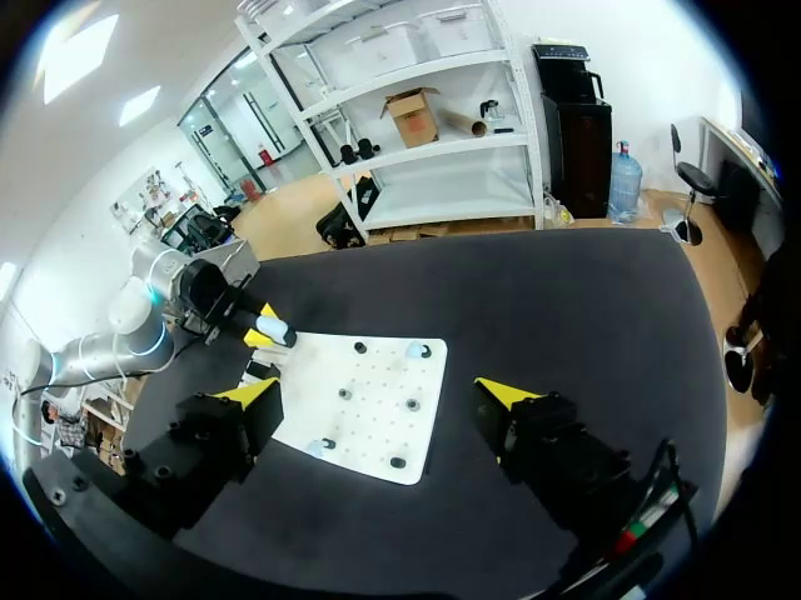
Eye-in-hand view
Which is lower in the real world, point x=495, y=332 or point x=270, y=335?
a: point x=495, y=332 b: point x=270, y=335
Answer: a
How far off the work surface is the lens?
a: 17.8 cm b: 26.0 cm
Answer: b
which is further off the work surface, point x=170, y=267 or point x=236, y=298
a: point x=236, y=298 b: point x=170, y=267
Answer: b
